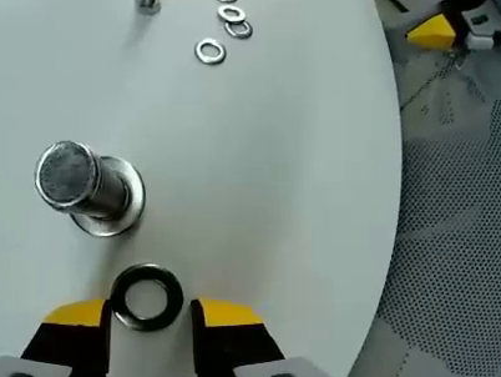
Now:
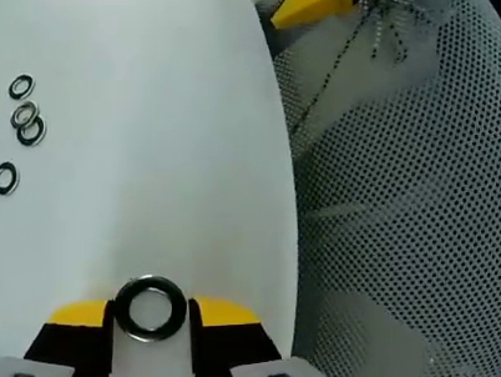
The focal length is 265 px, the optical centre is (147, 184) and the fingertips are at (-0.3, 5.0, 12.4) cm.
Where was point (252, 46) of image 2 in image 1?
[381, 49]
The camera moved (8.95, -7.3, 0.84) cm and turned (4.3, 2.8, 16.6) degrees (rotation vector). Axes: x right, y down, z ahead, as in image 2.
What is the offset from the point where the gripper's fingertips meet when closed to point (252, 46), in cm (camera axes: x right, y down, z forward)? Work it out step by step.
In image 1: (381, 49)
Lens distortion: too large to triangulate
Depth ≈ 15.4 cm
Right of the camera ≈ 7.2 cm
Down from the camera ≈ -9.5 cm
From the fingertips = (right, down, depth) − fingertips = (7.2, -9.5, 15.4) − (-0.3, 5.0, 12.4) = (7.5, -14.5, 3.0) cm
Between the fingers? no
